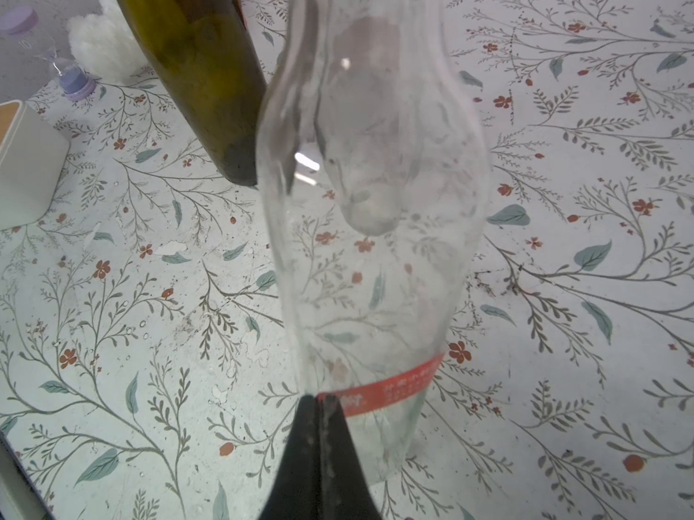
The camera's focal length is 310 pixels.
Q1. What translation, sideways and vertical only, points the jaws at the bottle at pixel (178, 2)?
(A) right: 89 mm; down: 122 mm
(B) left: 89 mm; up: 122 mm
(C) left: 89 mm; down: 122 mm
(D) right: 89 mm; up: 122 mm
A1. B

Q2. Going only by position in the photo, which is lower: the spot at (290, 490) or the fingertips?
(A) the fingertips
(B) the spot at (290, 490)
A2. B

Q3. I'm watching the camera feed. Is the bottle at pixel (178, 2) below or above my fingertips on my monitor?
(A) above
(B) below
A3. A

